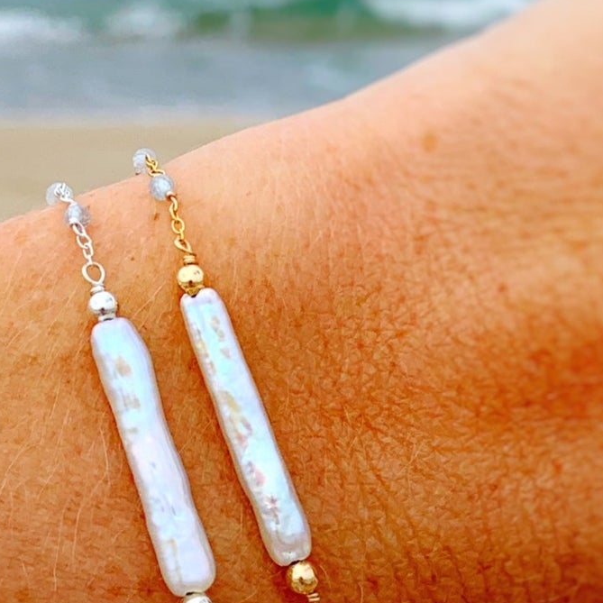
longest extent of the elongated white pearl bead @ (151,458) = 0.029 meters
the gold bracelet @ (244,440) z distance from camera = 0.237 meters
